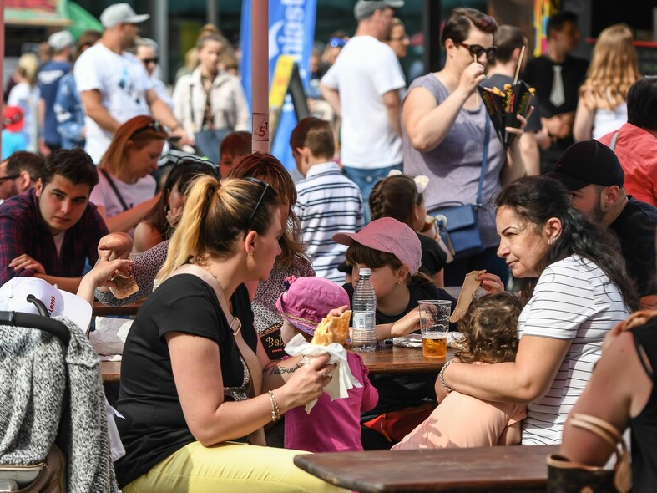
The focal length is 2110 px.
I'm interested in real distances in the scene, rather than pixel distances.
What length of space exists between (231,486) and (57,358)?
746 mm

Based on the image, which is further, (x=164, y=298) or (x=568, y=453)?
(x=164, y=298)

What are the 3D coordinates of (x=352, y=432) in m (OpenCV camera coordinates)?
(0.08, 0.64, 7.28)

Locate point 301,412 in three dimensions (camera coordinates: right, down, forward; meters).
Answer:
(-0.09, 0.56, 7.16)

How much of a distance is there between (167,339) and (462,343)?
181 cm

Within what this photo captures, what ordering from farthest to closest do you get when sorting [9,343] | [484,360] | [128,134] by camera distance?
[128,134] > [484,360] > [9,343]

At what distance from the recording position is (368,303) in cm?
835

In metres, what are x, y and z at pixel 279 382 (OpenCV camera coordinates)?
(-0.16, 0.45, 7.01)

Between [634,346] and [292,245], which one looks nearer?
[634,346]

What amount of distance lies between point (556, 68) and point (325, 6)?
27.0m

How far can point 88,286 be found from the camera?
8.14 meters

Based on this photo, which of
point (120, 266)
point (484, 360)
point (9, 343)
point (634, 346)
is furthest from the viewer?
point (120, 266)

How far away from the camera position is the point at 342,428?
720 centimetres

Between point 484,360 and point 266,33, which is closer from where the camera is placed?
point 484,360

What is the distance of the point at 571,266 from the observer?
6455 millimetres

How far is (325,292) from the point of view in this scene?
741 cm

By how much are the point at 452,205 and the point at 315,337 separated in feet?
18.0

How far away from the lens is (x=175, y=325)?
19.4 feet

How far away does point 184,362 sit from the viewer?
5872 millimetres

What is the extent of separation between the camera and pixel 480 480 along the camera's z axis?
16.5 ft

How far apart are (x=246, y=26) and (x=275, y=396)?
15.0m

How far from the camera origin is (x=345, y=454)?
5.44m

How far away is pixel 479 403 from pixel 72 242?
13.7ft
